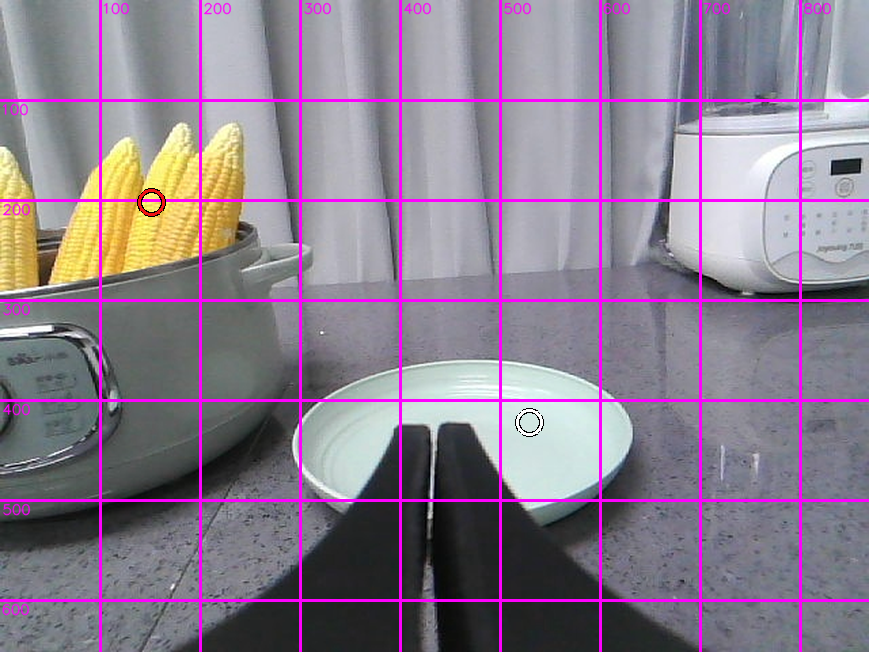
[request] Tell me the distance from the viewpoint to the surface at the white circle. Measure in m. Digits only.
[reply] 0.433
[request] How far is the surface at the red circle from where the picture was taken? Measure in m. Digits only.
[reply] 0.485
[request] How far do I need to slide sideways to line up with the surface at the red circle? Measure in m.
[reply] left: 0.198
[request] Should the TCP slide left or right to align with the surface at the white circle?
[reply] right
